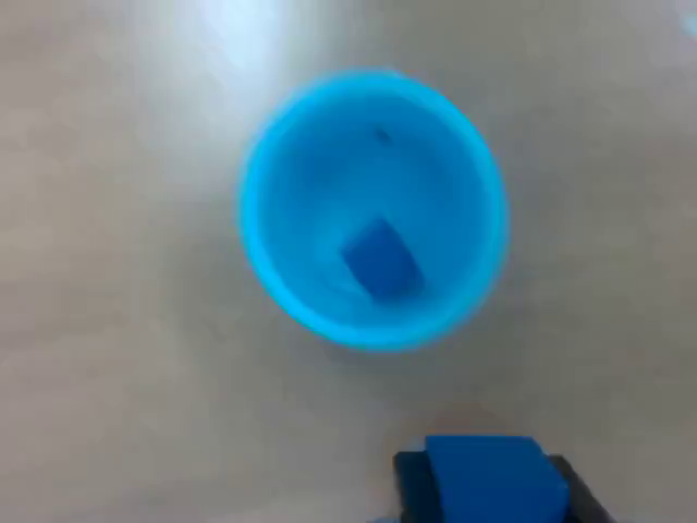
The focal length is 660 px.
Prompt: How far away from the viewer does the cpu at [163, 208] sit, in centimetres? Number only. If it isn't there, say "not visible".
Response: not visible

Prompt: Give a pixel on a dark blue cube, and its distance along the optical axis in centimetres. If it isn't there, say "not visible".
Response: [381, 258], 29.2 cm

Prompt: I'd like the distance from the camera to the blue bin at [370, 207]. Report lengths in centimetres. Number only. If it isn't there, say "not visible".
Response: 31.7

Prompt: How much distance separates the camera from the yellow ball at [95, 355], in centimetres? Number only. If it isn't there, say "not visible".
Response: not visible

